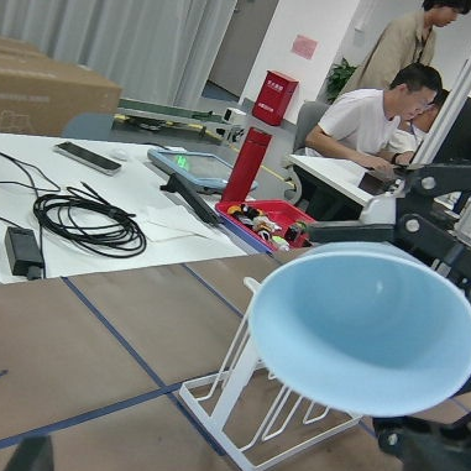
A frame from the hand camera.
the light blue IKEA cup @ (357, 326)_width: 84 millimetres.
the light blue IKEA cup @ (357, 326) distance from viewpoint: 264 millimetres.
